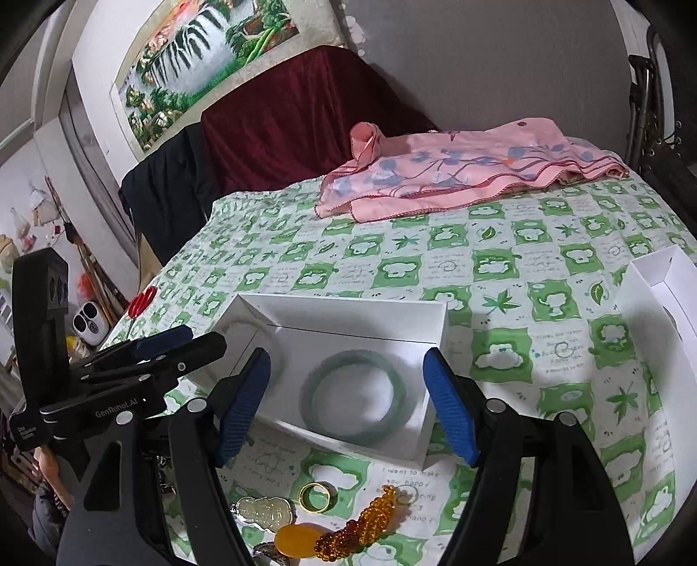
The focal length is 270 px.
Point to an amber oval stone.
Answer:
(296, 542)

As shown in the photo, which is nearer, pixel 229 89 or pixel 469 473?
pixel 469 473

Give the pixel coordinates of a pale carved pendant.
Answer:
(264, 514)

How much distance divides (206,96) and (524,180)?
945 mm

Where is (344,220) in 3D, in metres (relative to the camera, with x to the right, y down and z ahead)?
(-0.003, -0.090, 0.364)

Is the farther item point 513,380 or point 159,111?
point 159,111

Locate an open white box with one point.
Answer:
(344,307)

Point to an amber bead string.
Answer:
[362,527]

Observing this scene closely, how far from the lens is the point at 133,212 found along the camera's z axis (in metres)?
0.813

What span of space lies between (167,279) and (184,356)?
422 mm

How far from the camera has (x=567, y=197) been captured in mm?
245

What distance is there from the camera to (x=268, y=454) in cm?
15.6

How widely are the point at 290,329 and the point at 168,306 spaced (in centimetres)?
27.8

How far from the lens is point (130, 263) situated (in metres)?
2.023

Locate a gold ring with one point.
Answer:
[317,496]

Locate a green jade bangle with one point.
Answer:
(357, 399)

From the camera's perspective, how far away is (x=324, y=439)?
0.114m

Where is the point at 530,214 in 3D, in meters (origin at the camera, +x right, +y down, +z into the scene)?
(0.210, -0.081, 0.246)

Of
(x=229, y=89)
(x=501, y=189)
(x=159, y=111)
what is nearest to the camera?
(x=501, y=189)

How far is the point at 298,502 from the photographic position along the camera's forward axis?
125mm

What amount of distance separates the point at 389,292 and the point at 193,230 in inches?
34.98

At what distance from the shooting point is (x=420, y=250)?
266 millimetres

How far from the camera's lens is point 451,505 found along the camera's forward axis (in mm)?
99
